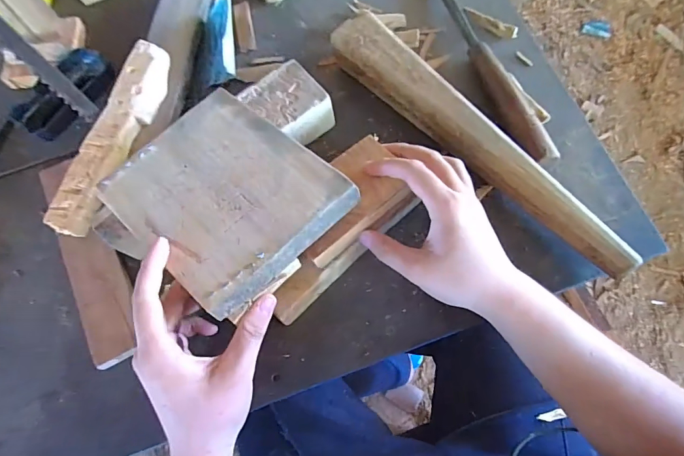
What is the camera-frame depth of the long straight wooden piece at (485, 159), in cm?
38.7
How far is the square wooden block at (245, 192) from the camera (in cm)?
33.0
